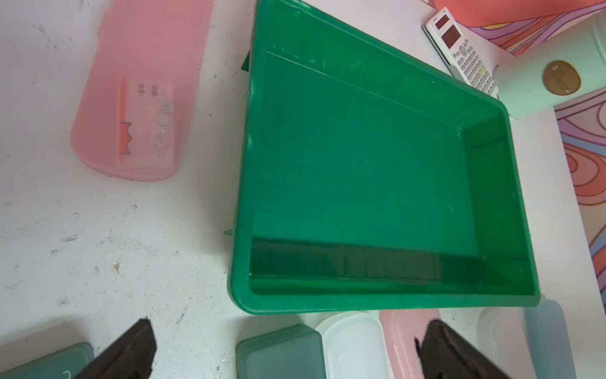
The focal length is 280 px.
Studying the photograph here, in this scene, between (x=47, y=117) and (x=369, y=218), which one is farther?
(x=369, y=218)

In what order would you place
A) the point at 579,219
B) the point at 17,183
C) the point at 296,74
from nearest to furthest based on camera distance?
the point at 17,183 < the point at 296,74 < the point at 579,219

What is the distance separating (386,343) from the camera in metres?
0.295

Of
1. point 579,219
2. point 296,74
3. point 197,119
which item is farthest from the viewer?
point 579,219

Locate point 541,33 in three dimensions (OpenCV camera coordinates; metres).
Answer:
(0.483, -0.299, 0.585)

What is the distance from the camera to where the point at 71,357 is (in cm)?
15.6

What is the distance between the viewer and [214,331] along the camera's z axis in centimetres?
22.0

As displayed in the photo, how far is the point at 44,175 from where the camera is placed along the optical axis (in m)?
0.182

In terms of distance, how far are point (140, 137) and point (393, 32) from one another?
1.243 feet

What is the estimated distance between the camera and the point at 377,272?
0.308 m

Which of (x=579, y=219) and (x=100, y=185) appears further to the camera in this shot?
(x=579, y=219)

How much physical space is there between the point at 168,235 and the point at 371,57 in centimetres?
25.9

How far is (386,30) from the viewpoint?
0.406 metres

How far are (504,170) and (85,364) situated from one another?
46.8 centimetres

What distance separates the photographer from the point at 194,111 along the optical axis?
0.797 feet

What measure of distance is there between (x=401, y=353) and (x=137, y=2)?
392 millimetres

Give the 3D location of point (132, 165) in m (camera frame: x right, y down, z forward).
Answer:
(-0.126, -0.017, 0.197)

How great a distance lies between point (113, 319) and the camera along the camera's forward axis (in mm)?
188

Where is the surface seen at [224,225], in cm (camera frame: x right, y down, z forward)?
(-6.8, 2.9, 23.7)

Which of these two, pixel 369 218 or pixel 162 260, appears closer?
pixel 162 260

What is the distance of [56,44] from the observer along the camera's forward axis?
0.199m

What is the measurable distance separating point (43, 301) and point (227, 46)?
0.243 metres

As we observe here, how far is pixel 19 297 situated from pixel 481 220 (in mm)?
483
